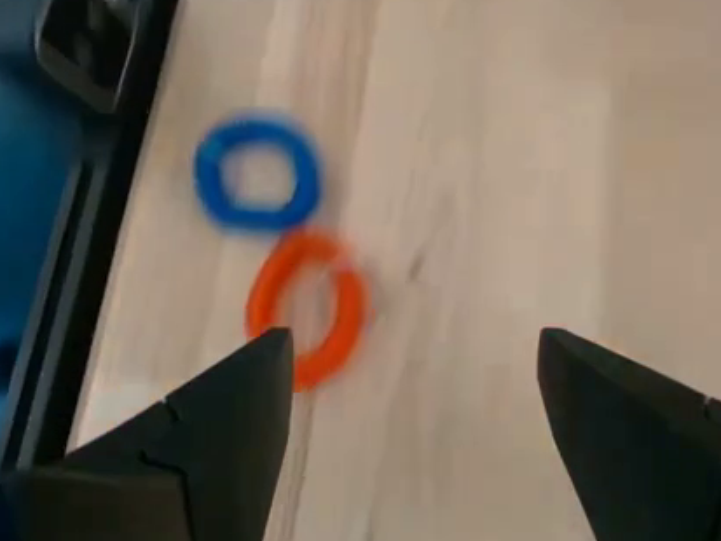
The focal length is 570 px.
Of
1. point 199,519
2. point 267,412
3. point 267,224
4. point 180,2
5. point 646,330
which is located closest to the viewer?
point 199,519

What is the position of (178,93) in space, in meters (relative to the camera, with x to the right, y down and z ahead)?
(-0.079, -0.077, 0.246)

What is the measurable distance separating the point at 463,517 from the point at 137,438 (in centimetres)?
14.7

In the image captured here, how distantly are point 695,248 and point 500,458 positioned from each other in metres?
0.097

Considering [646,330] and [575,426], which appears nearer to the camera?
[575,426]

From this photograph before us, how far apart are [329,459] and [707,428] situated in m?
0.148

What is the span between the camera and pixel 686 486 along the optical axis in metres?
0.065

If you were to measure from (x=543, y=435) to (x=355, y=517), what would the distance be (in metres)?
0.068

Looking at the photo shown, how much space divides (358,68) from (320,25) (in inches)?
1.13

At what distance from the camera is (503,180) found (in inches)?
8.16

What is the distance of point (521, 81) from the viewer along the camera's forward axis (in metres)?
0.215

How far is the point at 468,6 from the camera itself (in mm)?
227

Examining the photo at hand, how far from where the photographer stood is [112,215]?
240 mm

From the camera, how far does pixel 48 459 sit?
219 millimetres

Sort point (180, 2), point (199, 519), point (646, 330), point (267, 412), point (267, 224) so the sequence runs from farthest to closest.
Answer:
1. point (180, 2)
2. point (267, 224)
3. point (646, 330)
4. point (267, 412)
5. point (199, 519)

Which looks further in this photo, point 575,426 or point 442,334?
point 442,334

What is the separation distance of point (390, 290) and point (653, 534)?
139mm

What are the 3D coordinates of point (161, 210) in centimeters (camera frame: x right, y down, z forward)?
(-8.2, -2.5, 23.4)

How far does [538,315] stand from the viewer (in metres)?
0.194

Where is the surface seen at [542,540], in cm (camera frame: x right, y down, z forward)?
(5.7, 8.5, 17.8)

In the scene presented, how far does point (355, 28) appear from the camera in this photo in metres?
0.235

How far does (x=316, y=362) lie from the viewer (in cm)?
19.9
